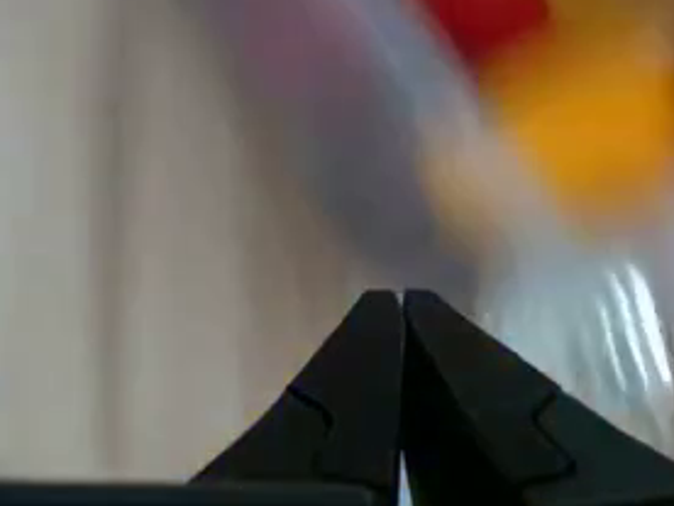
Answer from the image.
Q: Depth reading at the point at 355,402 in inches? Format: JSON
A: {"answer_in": 2.9}
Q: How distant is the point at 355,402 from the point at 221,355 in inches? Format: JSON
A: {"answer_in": 9.0}
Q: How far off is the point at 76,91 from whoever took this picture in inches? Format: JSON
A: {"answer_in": 11.9}
